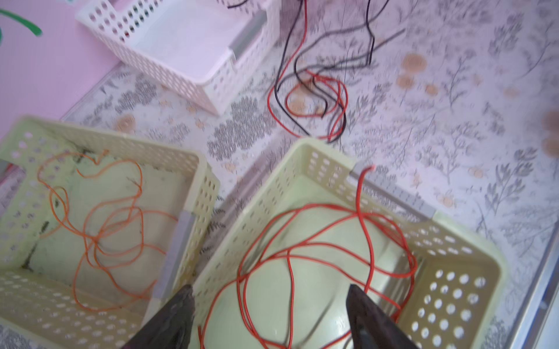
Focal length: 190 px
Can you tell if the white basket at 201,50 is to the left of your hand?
yep
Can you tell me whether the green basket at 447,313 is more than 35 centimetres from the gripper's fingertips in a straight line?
nope
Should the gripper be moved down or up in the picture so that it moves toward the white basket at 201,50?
up
